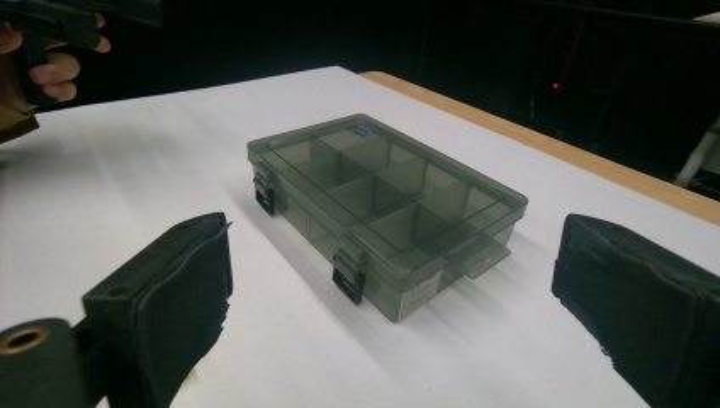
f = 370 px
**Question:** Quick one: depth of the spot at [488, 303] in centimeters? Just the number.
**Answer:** 24.9

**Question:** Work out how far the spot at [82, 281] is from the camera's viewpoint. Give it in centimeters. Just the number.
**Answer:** 24.5

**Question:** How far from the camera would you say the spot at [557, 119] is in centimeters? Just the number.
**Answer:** 188.5

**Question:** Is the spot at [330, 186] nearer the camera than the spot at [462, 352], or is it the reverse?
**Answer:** spot at [462, 352]

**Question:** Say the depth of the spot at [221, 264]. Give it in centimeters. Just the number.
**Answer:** 8.2

